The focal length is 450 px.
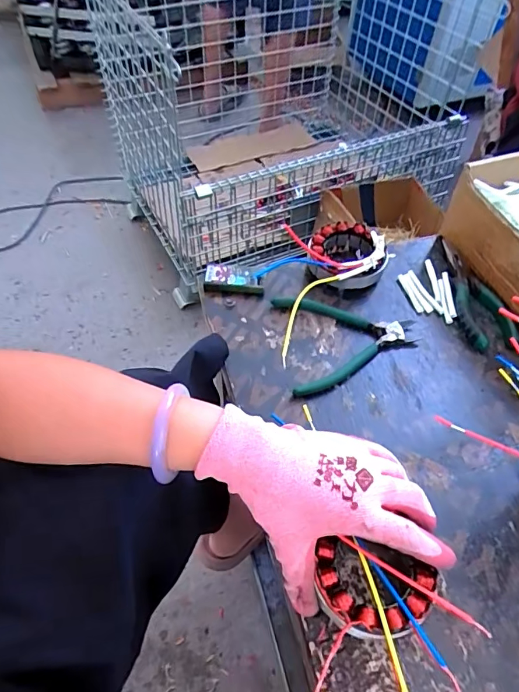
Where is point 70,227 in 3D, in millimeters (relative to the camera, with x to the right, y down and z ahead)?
(-603, -374, 1471)

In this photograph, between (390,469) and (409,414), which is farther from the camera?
(409,414)

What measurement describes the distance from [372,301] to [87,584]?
37.9cm

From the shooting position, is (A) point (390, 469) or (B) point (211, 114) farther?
(B) point (211, 114)

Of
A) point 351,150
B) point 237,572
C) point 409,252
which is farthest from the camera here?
point 351,150

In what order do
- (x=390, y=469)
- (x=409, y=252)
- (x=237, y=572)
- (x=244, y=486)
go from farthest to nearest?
(x=237, y=572), (x=409, y=252), (x=390, y=469), (x=244, y=486)

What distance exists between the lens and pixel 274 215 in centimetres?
110.5

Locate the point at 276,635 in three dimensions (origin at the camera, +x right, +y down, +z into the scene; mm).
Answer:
(25, 428, 644)

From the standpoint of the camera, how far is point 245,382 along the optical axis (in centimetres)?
43.0

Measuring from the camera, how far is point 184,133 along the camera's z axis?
1618 mm

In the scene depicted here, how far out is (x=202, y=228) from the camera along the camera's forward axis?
1.041m

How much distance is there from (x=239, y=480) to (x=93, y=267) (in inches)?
47.69

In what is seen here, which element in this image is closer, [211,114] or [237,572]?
[237,572]

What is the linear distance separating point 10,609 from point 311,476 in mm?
246

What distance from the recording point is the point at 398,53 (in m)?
1.266

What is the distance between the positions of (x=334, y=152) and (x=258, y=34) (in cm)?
66.0

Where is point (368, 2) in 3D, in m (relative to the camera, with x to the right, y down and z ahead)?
(0.297, -0.936, 1.303)

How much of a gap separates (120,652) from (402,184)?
42.97 inches

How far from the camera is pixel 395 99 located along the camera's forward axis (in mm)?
1366

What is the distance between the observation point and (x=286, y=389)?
422mm

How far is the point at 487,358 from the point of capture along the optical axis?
18.08 inches

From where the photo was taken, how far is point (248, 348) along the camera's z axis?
1.494ft

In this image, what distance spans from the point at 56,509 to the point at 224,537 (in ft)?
1.325
